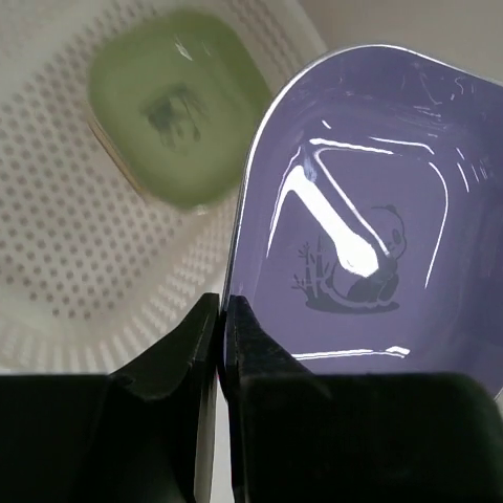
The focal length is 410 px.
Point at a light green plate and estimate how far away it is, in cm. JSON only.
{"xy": [179, 94], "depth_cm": 34.4}
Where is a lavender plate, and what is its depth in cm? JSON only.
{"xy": [398, 214], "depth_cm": 17.8}
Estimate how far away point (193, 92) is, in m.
0.348
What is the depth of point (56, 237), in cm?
33.0
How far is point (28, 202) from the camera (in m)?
0.322
